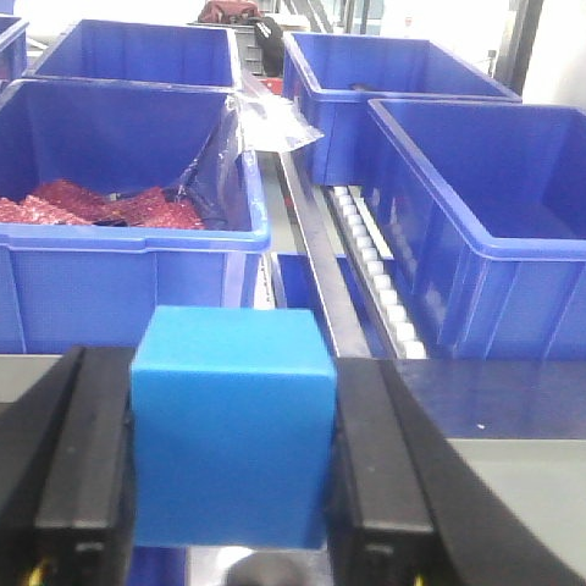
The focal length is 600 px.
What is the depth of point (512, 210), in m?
1.009
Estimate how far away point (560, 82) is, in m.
1.230
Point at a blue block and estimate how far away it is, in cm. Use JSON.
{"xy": [232, 385], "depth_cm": 9.6}
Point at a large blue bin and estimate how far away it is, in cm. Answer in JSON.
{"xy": [335, 72], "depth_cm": 139.4}
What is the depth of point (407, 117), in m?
0.966
